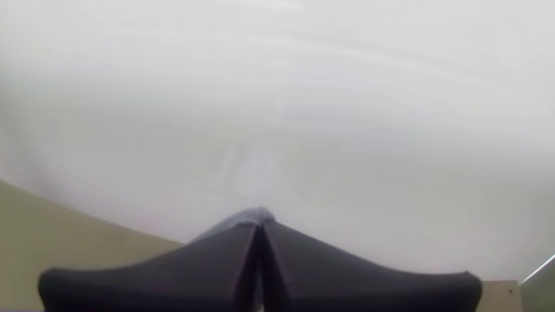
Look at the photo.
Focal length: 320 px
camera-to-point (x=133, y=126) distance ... 0.43 m
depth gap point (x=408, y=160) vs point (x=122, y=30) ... 0.07 m
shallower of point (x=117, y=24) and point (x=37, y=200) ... point (x=117, y=24)
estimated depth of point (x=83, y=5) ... 0.31 m
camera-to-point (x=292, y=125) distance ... 0.39 m
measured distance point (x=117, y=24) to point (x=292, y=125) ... 0.25 m
